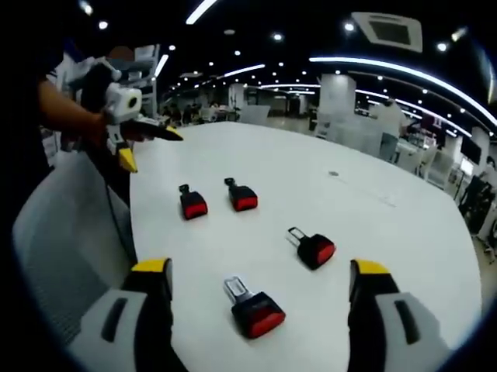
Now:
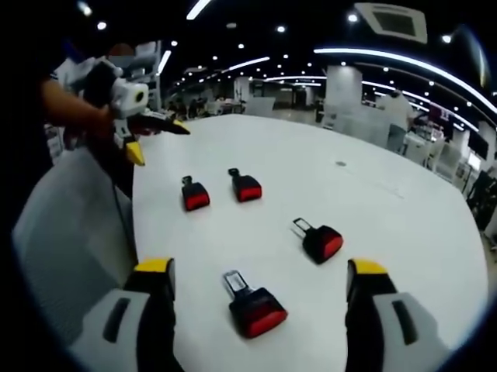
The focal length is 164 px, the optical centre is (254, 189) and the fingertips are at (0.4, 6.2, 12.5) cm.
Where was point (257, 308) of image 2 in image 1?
[257, 311]
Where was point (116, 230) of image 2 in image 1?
[111, 237]
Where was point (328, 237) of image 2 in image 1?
[322, 245]
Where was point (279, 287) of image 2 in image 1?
[277, 291]
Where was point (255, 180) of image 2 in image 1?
[252, 191]
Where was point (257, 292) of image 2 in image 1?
[256, 296]
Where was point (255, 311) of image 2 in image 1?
[256, 314]
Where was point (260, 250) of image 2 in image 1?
[257, 257]
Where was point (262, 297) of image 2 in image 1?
[262, 301]
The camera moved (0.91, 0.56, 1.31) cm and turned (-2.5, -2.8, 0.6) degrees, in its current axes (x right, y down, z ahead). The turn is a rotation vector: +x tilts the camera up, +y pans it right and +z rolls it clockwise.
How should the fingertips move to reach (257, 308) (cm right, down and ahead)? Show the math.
Match in image 1: (257, 311)
Lens distortion: too large to triangulate
Depth ~ 13.3 cm
Right of the camera ~ 0.3 cm
Down from the camera ~ 11.9 cm
From the fingertips = (right, down, depth) - fingertips = (0.3, 11.9, 13.3) - (0.4, 6.2, 12.5) = (-0.1, 5.7, 0.8) cm
Is that point where the fingertips would close? no
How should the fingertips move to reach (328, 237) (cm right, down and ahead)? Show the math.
Match in image 1: (322, 245)
Lens distortion: small
Without the rotation = (322, 245) rotated by (2.5, 2.8, -0.6) degrees = (331, 237)
Disparity in x = 331 - 328 = 3 px, too small to triangulate
Depth ~ 20.5 cm
Right of the camera ~ 10.4 cm
Down from the camera ~ 6.6 cm
From the fingertips = (right, down, depth) - fingertips = (10.4, 6.6, 20.5) - (0.4, 6.2, 12.5) = (10.0, 0.4, 8.0) cm
Is that point where the fingertips would close? no
